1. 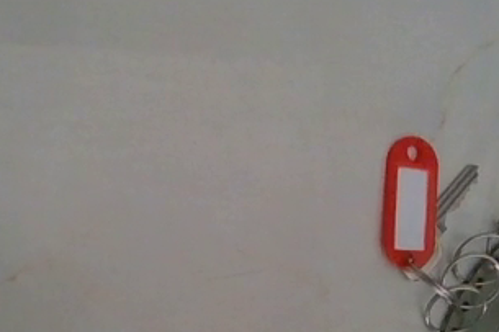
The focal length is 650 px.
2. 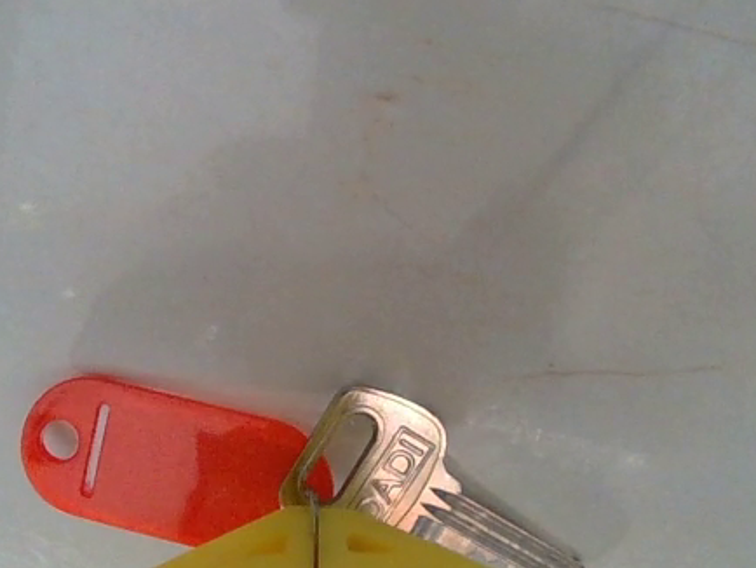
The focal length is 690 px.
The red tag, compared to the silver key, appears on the left side in the image.
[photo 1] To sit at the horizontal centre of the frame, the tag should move left.
